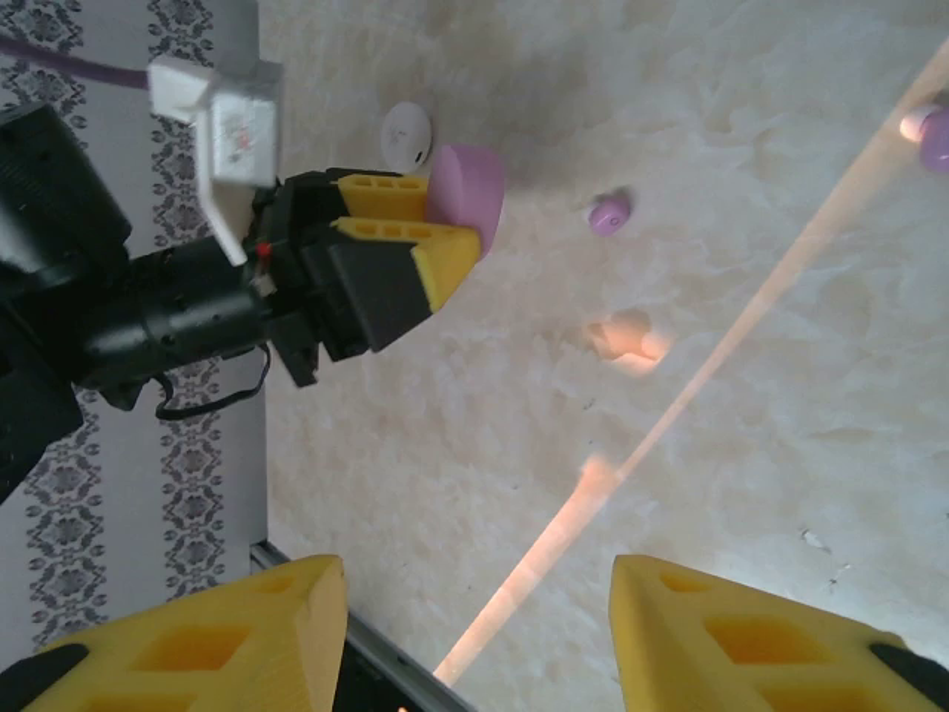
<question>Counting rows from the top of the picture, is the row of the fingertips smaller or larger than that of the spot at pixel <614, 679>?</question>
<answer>smaller</answer>
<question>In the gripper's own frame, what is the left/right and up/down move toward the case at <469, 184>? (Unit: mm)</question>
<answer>left 2 mm and up 30 mm</answer>
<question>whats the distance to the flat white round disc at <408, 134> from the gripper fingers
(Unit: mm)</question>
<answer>about 404 mm</answer>
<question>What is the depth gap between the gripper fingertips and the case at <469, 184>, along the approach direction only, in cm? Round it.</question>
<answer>about 20 cm</answer>
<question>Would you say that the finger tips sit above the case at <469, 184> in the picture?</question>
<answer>no</answer>
